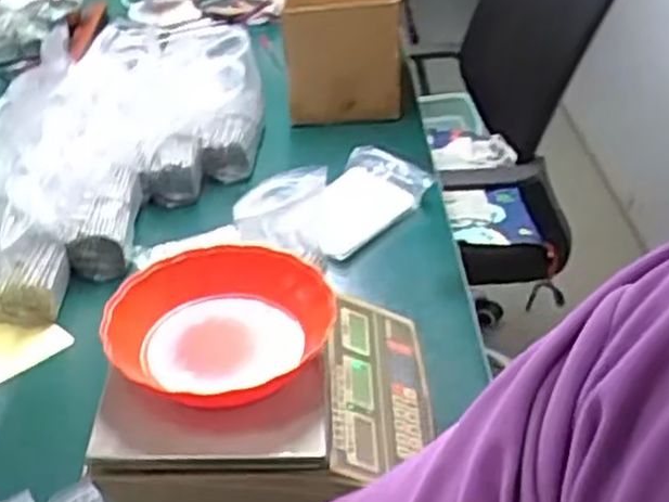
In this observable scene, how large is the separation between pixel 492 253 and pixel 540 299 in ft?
0.503

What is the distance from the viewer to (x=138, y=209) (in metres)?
1.175

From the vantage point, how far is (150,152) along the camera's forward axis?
1178 mm

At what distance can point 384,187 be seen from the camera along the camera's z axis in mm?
1142

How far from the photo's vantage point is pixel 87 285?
1.043 meters

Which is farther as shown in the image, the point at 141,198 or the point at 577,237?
the point at 577,237

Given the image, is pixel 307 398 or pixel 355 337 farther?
pixel 355 337

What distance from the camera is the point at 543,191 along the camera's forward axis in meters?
1.437

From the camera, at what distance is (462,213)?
1.531m

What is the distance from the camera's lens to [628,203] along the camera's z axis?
1583 mm

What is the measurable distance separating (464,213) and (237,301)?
796mm

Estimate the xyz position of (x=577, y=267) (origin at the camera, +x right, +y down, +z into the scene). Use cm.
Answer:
(43.2, 3.3, 156.7)

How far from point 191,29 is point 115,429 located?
3.970ft

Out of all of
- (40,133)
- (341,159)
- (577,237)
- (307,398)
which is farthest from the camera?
(577,237)

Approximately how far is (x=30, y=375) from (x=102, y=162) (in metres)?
0.295

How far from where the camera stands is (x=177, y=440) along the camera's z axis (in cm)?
67.0

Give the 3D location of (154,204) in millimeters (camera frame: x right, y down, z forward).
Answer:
(-262, -68, 1176)

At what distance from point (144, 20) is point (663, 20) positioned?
994 millimetres

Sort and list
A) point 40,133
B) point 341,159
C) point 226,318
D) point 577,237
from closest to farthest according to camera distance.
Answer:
point 226,318 → point 40,133 → point 341,159 → point 577,237

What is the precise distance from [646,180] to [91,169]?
3.336ft

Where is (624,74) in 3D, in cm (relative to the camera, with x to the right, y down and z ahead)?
(44.5, -27.2, 139.2)

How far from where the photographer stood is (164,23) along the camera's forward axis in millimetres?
1773

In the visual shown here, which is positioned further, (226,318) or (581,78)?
(581,78)
